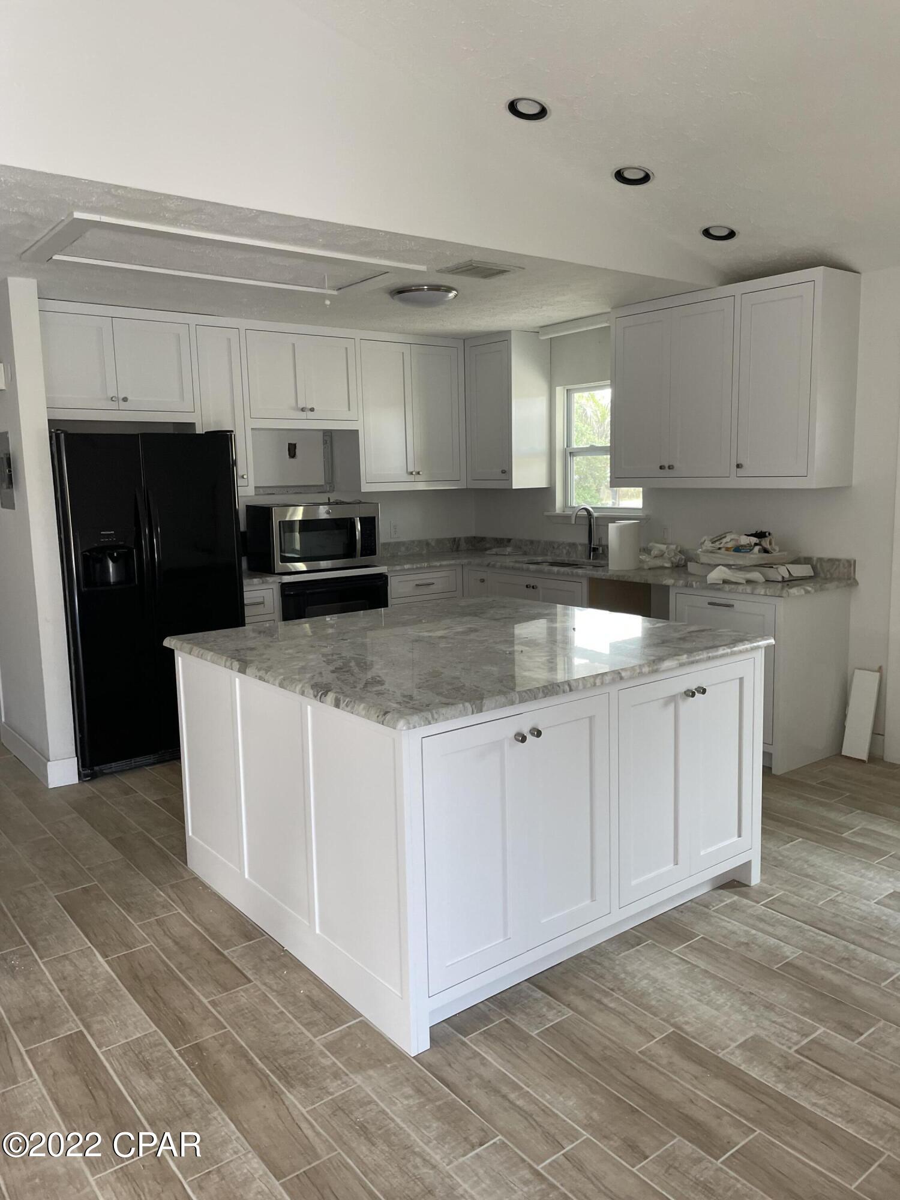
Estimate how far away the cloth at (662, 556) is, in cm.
539.4
